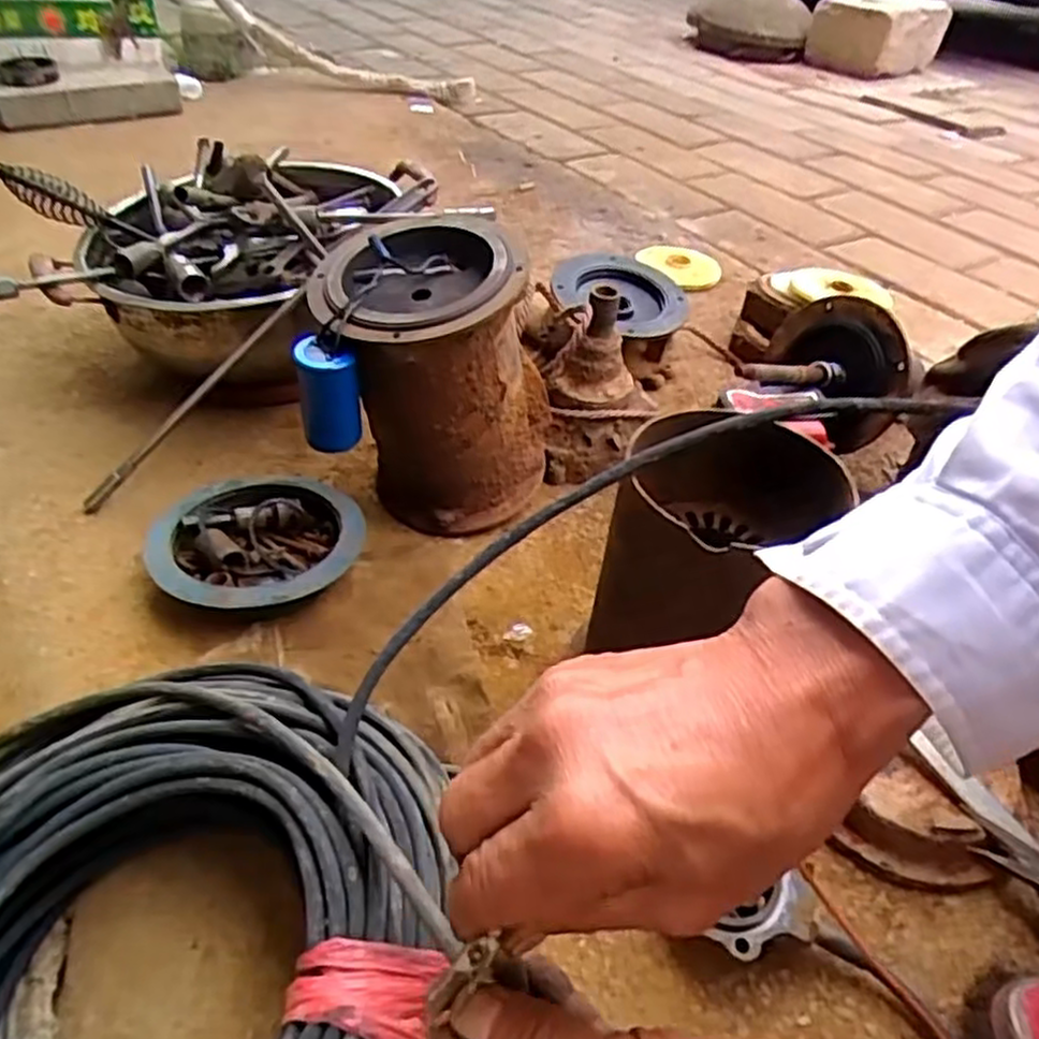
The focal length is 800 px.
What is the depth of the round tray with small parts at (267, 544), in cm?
60.0
